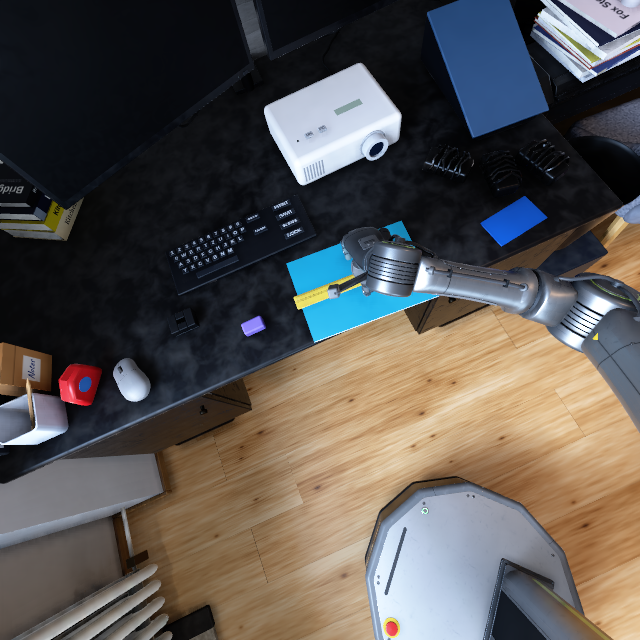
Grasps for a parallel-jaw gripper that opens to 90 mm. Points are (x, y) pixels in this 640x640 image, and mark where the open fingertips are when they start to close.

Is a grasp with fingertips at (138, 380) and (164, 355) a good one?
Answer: No

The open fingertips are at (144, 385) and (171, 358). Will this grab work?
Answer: No

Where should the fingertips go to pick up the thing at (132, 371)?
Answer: [[127, 401], [142, 362]]

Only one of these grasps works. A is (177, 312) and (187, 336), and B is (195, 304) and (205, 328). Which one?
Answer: A

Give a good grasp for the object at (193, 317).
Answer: [[180, 309], [187, 338]]

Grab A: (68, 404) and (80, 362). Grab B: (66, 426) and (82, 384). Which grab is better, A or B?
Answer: A

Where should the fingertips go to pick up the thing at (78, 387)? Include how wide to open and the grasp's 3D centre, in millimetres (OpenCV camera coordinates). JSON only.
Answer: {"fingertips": [[70, 404], [80, 362]], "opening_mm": 90, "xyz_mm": [-530, 138, 776]}

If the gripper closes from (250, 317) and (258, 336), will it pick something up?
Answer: Yes

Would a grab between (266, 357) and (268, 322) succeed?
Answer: No

